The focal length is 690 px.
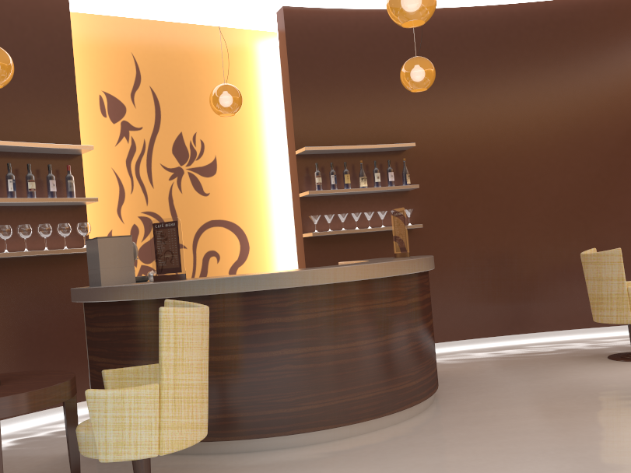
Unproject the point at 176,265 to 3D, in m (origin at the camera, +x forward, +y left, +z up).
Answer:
(4.52, 0.92, -0.19)

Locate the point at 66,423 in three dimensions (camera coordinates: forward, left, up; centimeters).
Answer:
(355, 130, -98)

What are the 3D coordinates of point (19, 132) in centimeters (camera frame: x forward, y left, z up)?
(566, 245, 86)

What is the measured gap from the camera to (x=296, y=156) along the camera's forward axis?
720 cm

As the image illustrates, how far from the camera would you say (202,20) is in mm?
7663

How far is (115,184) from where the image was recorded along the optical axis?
6.95 metres

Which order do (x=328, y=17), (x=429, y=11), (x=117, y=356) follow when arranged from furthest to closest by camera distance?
1. (x=328, y=17)
2. (x=117, y=356)
3. (x=429, y=11)

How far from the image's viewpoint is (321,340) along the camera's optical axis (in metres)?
4.33

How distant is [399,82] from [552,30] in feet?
6.10

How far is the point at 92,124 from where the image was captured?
687 cm

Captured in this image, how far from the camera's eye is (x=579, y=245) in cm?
780

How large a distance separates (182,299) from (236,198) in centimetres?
346

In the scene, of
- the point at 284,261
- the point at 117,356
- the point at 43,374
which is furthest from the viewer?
the point at 284,261

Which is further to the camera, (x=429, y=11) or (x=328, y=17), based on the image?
(x=328, y=17)

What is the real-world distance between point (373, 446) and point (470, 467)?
706 millimetres

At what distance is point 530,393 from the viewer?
207 inches

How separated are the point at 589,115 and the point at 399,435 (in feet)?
16.5

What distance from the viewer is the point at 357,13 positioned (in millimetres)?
7540

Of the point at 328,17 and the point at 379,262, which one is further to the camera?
the point at 328,17

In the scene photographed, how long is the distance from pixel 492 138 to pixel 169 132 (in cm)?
357

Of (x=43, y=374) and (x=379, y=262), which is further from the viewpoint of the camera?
(x=379, y=262)

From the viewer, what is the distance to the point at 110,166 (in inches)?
273

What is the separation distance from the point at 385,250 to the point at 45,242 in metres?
3.53
